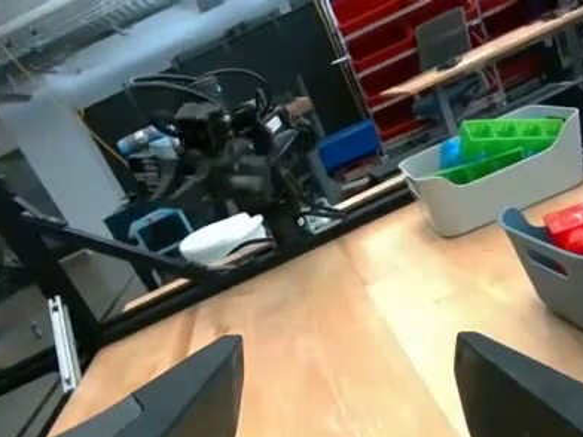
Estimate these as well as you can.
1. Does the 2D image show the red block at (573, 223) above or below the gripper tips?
Above.
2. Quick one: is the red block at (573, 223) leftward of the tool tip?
No.
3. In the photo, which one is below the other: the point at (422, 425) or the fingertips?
The point at (422, 425).
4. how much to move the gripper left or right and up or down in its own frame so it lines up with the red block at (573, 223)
18.0 cm to the right and 3.3 cm down.
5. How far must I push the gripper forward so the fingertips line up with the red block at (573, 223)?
23.8 cm.
